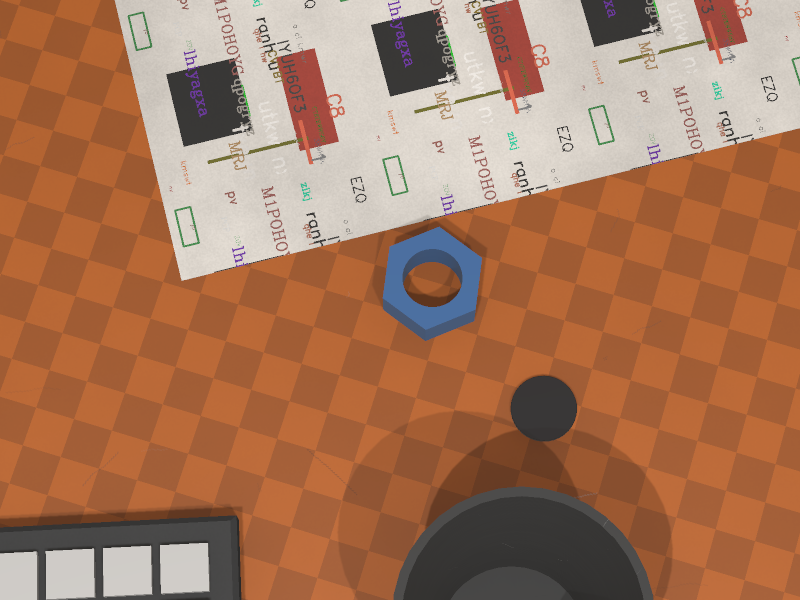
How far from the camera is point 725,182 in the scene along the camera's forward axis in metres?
0.77

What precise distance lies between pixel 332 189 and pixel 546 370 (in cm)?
10.0

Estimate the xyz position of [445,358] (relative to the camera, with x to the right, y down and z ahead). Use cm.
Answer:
(1.6, 2.0, 75.5)

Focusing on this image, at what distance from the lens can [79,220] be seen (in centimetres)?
76.8

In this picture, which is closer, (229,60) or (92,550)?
(92,550)

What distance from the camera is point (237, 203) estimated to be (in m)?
0.77

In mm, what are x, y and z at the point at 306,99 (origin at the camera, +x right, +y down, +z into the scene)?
(-34, -72, 778)

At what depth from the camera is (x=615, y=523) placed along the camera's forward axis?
29.14 inches

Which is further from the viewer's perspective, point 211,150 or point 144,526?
point 211,150

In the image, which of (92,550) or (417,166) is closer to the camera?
(92,550)

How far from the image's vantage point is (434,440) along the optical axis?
0.75m

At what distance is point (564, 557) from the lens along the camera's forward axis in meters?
0.71

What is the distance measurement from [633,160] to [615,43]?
0.04 metres

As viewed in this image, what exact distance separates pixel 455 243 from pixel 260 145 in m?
0.08

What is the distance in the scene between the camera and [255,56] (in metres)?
0.78

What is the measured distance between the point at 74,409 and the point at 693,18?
262 millimetres

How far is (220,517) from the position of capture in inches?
28.68
